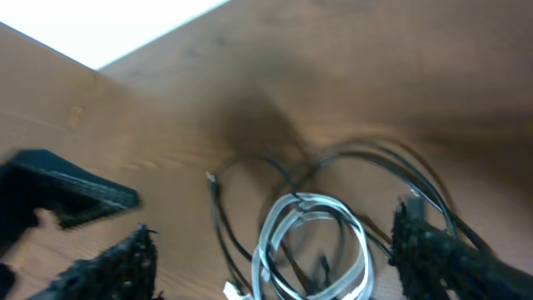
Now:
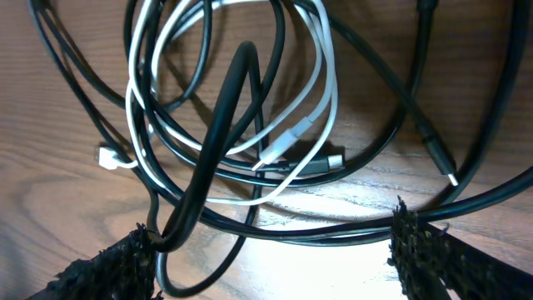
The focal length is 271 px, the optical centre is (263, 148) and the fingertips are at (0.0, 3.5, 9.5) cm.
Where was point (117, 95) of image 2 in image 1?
[246, 252]
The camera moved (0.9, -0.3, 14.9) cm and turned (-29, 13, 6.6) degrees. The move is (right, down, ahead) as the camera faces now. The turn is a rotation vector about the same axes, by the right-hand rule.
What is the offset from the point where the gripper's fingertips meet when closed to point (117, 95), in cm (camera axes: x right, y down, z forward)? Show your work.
Match in image 1: (246, 252)
Lens distortion: small
Corrected for the turn = (246, 252) rotated by (29, -13, -6.6) degrees = (188, 116)
Shift in x = 188 - 117 = 71 px
Pixels from centre = 188 - 263 = -75 px
Depth = (focal length * move right - pixels from centre * move ahead) / shift = (271 * 0.9 - (-75) * 14.9) / 71 = (243.9 - (-1117.5)) / 71 = 1361.4 / 71 = 19.2 cm
Right of the camera ~ -10.5 cm
Down from the camera ~ -3.8 cm
From the fingertips = (right, down, depth) - fingertips = (-10.5, -3.8, 19.2) - (0.0, 3.5, 9.5) = (-10.5, -7.3, 9.7) cm
Between the fingers? no
